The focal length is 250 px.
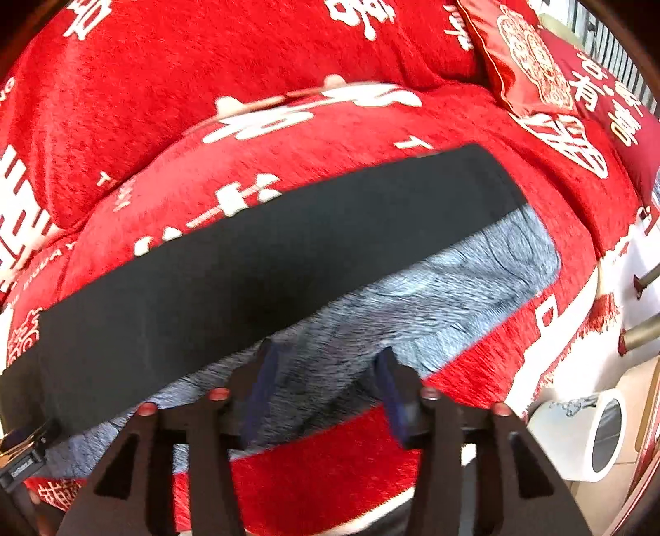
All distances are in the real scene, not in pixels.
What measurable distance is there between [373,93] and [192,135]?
0.343m

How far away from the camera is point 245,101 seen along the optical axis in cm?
35.1

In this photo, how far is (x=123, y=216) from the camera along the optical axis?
28.2 cm

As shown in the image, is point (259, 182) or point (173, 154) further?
point (173, 154)

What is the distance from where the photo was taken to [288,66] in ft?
1.051

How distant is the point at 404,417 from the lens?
72mm

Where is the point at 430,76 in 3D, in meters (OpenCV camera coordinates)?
(0.246, -0.470, 0.405)

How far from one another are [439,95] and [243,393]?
0.627m

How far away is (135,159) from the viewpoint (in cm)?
32.8

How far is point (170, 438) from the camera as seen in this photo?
63 millimetres

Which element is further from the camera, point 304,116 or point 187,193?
point 304,116

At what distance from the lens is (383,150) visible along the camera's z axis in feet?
0.889

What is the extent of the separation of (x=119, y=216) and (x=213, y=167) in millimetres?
173

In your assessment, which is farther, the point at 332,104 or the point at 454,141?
the point at 332,104

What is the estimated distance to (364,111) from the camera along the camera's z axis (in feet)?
1.140

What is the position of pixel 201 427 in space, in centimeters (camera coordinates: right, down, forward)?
(-3.7, 4.5, 6.2)

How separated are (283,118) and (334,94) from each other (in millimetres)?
137
